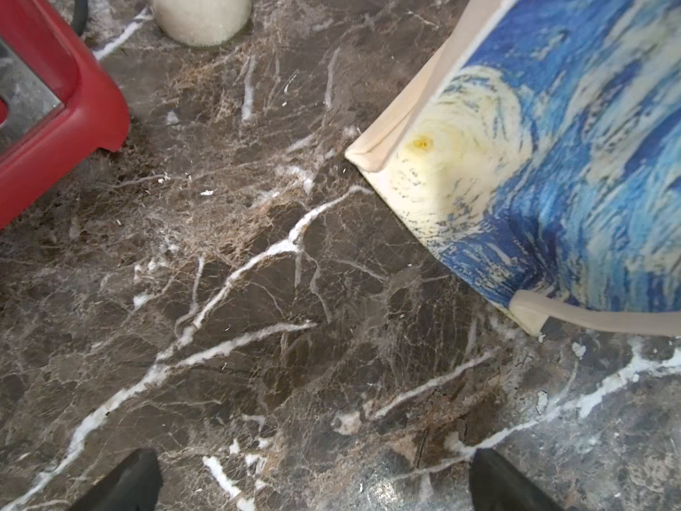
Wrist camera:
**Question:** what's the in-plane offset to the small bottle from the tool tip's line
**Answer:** 6.7 cm to the left; 13.1 cm up

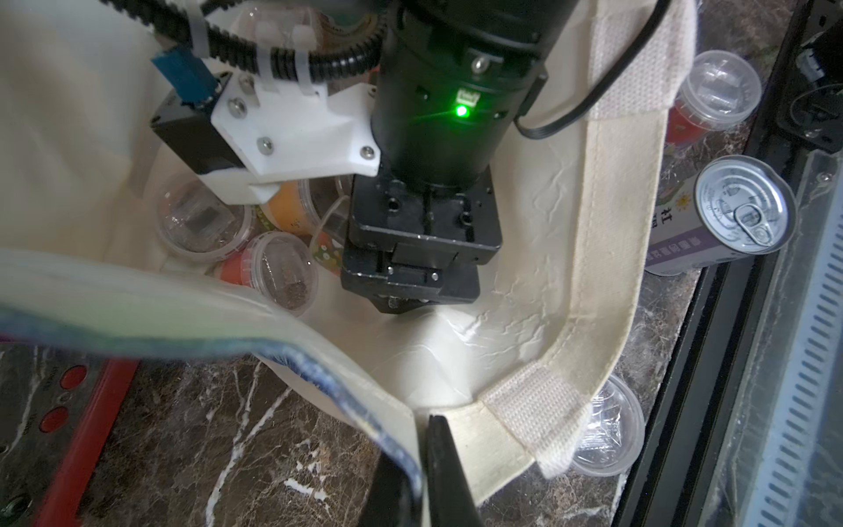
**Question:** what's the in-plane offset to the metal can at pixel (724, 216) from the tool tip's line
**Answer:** 23.2 cm to the right; 1.7 cm up

